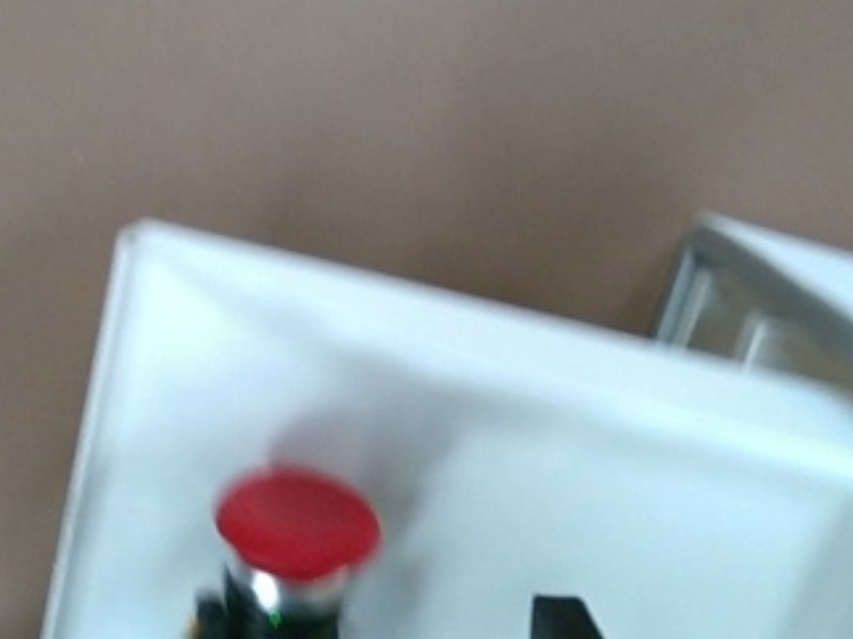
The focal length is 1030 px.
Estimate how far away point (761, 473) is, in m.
0.225
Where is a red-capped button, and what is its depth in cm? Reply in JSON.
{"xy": [297, 524], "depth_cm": 23.7}
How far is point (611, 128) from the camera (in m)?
0.375
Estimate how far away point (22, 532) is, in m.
0.433
